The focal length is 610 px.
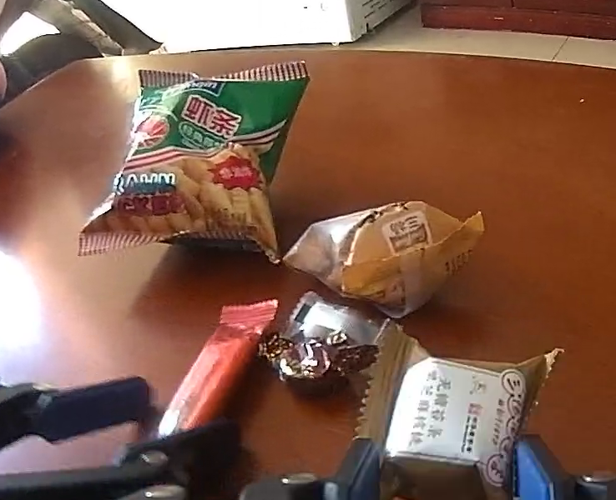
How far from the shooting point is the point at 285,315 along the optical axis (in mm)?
288

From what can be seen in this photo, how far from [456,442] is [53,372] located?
0.238 metres

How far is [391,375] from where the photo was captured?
153 mm

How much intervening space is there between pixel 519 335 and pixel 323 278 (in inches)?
3.66

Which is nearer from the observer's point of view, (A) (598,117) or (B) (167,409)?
(B) (167,409)

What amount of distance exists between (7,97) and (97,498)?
1.220 meters

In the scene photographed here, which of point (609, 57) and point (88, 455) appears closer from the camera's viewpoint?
point (88, 455)

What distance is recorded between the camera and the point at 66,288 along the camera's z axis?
35.4cm

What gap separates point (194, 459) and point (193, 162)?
0.158m

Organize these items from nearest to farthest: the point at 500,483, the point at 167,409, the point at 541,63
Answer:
the point at 500,483 → the point at 167,409 → the point at 541,63

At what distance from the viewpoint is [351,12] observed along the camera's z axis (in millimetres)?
1912

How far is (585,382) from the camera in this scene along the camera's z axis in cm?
21.3

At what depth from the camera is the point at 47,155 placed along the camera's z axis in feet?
1.792

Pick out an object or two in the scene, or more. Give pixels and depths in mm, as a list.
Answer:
- glossy tabletop [601,189]: 307 mm

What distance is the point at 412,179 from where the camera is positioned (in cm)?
35.6

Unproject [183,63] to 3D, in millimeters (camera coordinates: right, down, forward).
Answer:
(-144, -205, 657)

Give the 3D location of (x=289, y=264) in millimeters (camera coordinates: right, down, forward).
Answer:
(-9, 7, 297)

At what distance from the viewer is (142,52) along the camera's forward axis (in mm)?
1509
